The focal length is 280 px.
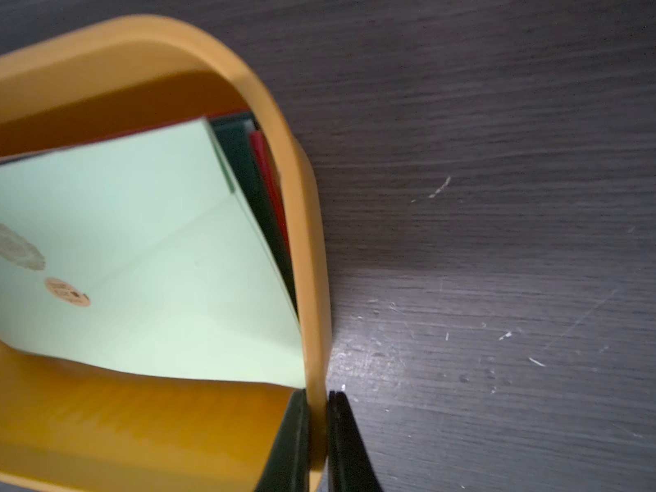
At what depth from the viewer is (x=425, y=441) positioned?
0.15 metres

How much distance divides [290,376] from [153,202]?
8.3cm

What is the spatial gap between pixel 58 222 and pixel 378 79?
13.7 centimetres

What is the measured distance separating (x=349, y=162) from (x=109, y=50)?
0.296 ft

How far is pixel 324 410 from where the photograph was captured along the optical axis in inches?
3.19

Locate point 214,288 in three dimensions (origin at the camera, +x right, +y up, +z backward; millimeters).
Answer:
(-42, -15, -102)

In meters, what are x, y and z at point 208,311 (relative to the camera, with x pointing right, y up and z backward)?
(-0.048, -0.025, -0.110)

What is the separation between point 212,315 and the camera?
11.1 cm

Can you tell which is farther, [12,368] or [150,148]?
[12,368]

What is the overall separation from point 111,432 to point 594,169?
0.25 metres

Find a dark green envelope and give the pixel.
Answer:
(243, 171)

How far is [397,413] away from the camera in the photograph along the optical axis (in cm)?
15.1

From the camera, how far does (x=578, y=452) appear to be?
131 millimetres

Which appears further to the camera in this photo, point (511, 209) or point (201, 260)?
point (511, 209)

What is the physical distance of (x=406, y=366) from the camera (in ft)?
0.47

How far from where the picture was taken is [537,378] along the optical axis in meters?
0.13

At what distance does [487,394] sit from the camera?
13.7 cm

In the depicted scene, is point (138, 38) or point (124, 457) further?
point (124, 457)
